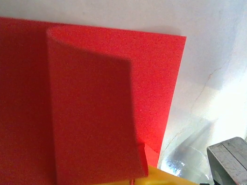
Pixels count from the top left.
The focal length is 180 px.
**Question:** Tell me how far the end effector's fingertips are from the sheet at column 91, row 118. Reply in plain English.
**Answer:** It measures 4.4 cm.

